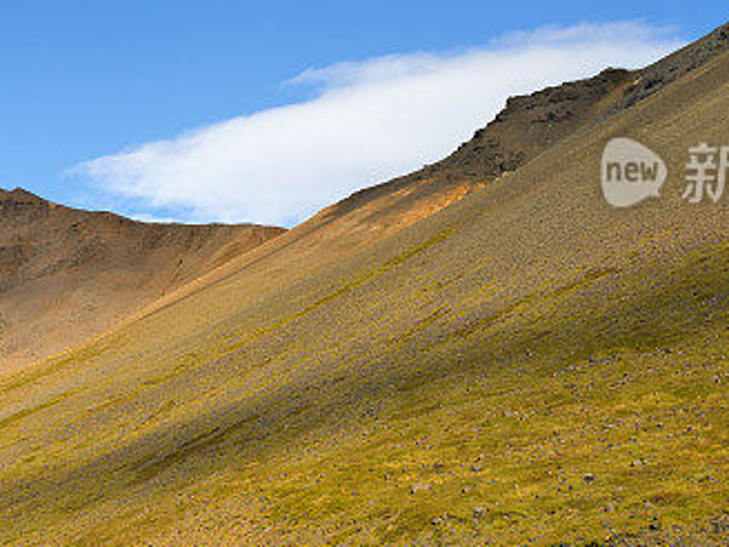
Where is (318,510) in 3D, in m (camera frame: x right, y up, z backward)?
(-2.42, -11.78, -61.77)

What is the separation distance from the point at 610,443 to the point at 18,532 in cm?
3707

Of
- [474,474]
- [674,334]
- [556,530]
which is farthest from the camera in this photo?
[674,334]

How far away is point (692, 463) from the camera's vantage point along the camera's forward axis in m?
53.8

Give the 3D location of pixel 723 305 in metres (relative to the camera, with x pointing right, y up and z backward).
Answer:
(20.79, -1.73, -74.76)

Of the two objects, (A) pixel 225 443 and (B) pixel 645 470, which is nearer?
(B) pixel 645 470

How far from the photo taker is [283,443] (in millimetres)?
75622

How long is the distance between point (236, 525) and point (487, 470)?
13.0m

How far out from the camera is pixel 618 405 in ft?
211

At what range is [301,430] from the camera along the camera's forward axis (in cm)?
7760

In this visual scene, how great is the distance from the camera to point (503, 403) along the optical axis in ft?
231

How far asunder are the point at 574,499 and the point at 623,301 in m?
30.7

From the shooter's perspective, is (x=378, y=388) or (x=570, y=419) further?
(x=378, y=388)

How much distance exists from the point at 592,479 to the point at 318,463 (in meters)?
18.7

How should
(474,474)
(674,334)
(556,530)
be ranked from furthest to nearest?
(674,334)
(474,474)
(556,530)

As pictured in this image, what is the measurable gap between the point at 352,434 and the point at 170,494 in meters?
11.4

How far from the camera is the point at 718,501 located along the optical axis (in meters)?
48.9

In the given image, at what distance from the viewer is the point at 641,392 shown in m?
65.2

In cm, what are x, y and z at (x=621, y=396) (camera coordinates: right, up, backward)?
(1304, -626, -6553)

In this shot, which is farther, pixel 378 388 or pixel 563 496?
pixel 378 388

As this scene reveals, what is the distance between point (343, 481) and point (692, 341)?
21.2 m

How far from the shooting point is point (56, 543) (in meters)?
69.4

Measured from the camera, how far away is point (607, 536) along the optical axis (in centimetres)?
4863
